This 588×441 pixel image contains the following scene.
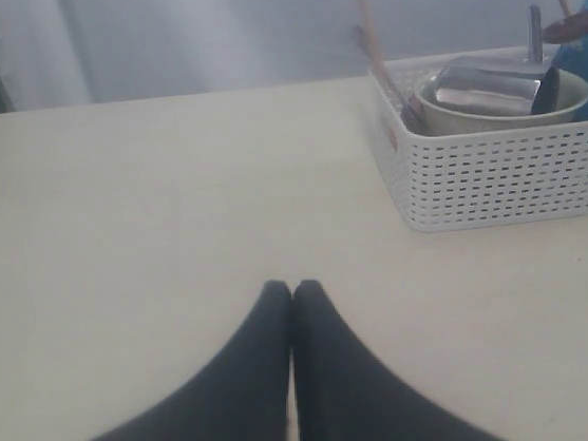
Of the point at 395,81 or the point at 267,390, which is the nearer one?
the point at 267,390

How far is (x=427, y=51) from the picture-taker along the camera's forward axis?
74.1cm

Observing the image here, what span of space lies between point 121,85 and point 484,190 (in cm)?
54.5

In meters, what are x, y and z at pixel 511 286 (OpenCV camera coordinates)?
(0.153, 0.046, 0.370)

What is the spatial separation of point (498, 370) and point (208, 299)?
0.195 meters

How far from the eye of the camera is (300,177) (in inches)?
19.63

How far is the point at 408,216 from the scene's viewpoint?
0.422 meters

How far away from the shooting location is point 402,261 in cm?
39.6

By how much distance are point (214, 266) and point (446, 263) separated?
0.574 ft

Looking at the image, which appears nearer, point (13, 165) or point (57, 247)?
point (57, 247)

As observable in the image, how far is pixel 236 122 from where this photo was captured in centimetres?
60.2

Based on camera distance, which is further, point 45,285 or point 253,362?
point 45,285

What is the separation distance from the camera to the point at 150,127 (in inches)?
23.77

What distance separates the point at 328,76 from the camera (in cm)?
75.4

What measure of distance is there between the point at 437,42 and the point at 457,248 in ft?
1.435

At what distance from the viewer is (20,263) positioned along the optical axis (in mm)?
420

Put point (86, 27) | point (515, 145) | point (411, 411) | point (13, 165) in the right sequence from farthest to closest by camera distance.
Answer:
point (86, 27), point (13, 165), point (515, 145), point (411, 411)

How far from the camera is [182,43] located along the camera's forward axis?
0.708 meters

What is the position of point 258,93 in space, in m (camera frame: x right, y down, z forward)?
(-0.047, -0.165, 0.664)

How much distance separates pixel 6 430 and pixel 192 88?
54.4cm

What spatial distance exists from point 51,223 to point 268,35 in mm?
401

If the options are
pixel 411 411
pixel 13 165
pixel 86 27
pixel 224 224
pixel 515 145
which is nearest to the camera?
pixel 411 411

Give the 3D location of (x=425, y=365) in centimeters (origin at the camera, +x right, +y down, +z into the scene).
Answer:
(8.0, 8.7, 32.1)
